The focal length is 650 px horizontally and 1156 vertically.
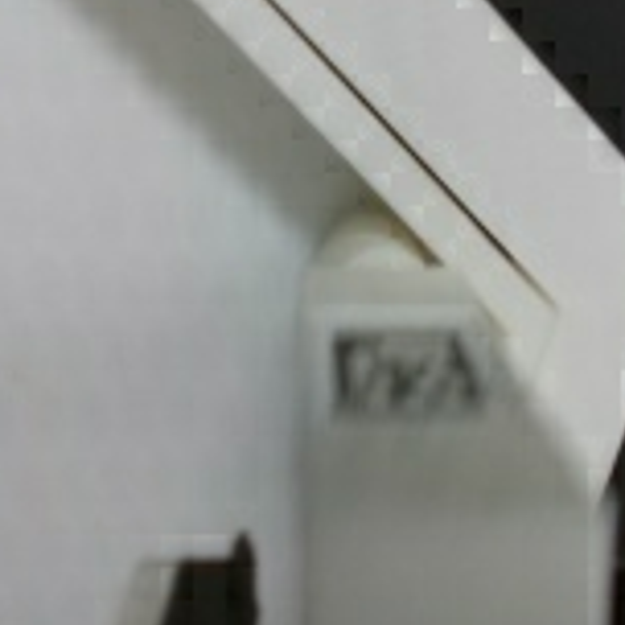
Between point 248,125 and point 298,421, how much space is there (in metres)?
0.041

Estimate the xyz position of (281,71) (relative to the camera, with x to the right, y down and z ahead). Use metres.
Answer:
(-0.006, -0.025, 0.119)

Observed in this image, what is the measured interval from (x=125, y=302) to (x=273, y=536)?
46mm

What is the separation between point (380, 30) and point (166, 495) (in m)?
0.081

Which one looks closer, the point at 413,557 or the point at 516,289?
the point at 413,557

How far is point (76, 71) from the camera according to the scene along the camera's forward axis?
143 millimetres

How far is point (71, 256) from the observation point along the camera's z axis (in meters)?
0.149

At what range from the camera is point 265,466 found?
157 mm

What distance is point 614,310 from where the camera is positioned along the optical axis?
0.126 metres

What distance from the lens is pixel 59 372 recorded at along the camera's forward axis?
152 mm

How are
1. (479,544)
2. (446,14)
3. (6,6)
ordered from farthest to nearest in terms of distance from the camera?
(6,6), (446,14), (479,544)

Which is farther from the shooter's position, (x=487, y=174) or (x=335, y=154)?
(x=335, y=154)

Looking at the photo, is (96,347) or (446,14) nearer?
(446,14)

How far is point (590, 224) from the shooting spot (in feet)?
0.406

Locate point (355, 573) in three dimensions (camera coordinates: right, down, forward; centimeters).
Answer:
(0.5, 1.6, 7.3)

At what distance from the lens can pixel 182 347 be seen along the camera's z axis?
0.500 ft

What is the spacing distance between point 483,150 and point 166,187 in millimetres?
70

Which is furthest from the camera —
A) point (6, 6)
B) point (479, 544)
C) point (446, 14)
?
point (6, 6)

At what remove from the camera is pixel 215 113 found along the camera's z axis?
0.145m

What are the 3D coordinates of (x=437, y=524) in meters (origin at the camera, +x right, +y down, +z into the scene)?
(0.014, 0.013, 0.073)

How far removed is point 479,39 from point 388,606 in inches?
2.73

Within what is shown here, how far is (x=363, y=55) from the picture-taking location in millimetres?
119

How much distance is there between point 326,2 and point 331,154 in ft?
0.105
